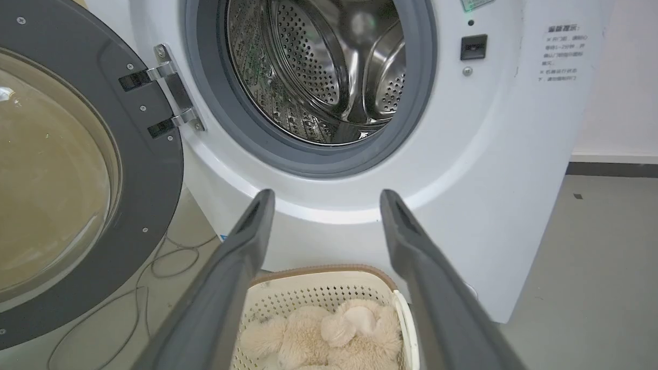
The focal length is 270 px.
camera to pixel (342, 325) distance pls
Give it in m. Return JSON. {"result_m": 0.40}
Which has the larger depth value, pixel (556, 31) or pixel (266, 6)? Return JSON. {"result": "pixel (266, 6)"}
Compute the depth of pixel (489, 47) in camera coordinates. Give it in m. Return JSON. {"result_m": 0.25}
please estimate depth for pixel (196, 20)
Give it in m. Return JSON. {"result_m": 0.33}
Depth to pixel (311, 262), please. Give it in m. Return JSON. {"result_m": 0.54}
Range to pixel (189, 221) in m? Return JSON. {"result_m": 0.96}
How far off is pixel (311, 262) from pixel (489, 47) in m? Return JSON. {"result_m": 0.46}
